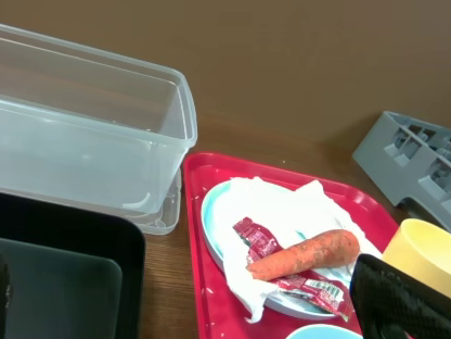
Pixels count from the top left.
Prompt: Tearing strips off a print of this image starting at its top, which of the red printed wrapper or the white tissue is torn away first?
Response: the white tissue

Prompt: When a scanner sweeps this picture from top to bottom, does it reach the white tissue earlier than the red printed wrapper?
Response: yes

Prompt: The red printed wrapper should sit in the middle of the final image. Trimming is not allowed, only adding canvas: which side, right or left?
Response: right

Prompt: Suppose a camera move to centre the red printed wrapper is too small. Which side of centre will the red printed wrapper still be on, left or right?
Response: right

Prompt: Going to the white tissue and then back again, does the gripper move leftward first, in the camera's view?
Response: no

